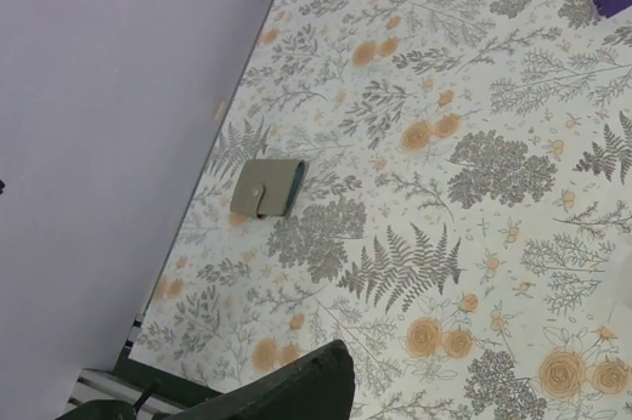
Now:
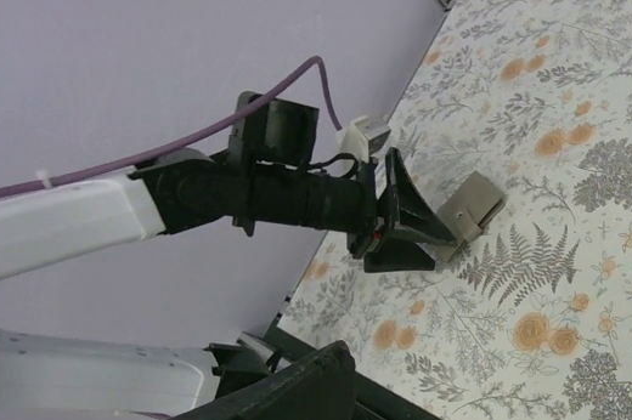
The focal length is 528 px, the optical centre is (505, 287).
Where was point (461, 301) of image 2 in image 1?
[345, 311]
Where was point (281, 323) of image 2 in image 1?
[133, 353]
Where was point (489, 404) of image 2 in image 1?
[391, 416]
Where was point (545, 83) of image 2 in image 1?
[402, 69]
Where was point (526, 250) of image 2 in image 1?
[407, 252]
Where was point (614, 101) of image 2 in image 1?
[477, 90]
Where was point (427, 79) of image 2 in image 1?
[267, 62]
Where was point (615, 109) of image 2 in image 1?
[479, 99]
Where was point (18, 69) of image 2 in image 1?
out of view
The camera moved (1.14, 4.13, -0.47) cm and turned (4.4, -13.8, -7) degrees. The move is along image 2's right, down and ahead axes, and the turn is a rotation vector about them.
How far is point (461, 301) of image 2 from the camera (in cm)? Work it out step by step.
In image 1: (345, 311)
Lens distortion: small
Corrected for the turn = (345, 311) rotated by (-4.4, 13.8, 7) degrees = (472, 339)
Shift in y = 339 - 301 = 38 px
Pixels from centre = 339 - 287 = 52 px
Depth = (focal length × move down - pixels from centre × move ahead) / shift = (528 × 4.13 - 52 × (-0.47)) / 38 = (2180.64 - (-24.44)) / 38 = 2205.08 / 38 = 58.0 cm
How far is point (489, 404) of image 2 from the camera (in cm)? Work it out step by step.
In image 1: (391, 416)
Lens distortion: small
Corrected for the turn = (391, 416) rotated by (-4.4, 13.8, 7) degrees = (501, 449)
Shift in y = 449 - 404 = 45 px
Pixels from centre = 449 - 287 = 162 px
Depth = (focal length × move down - pixels from centre × move ahead) / shift = (528 × 4.13 - 162 × (-0.47)) / 45 = (2180.64 - (-76.14)) / 45 = 2256.78 / 45 = 50.2 cm
